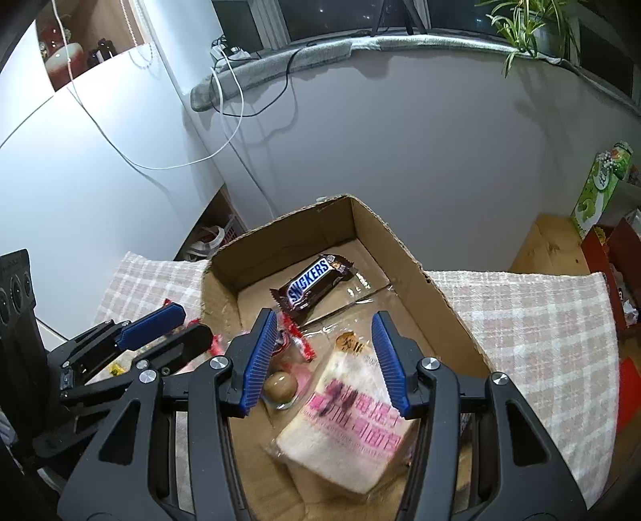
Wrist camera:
Q: What's the distance from my viewpoint to the surface at (497,140)? Roughly is fine. Reply in plain English.
A: The surface at (497,140) sits about 41 centimeters away.
Q: Can you tell how far the surface at (234,197) is from the camera? Roughly is fine. Reply in plain English.
A: Roughly 77 centimeters from the viewpoint.
Q: How far back from the lens is the surface at (365,392)? Roughly is fine. Reply in plain English.
A: Roughly 15 centimeters from the viewpoint.
Q: At what distance from the camera does the surface at (497,123) appear? Roughly is fine. Reply in plain English.
A: It's roughly 38 centimeters from the lens.
Q: How far into the scene is the surface at (298,439), counting from the camera? Roughly is fine. Reply in plain English.
A: 14 centimeters or so.
Q: camera to the surface at (185,99) distance pls
Roughly is fine. Reply in plain English.
A: It's about 49 centimeters away.
Q: Looking at this photo, what's the depth of the surface at (115,277)? Roughly is fine. Reply in plain English.
A: It's 36 centimeters away.
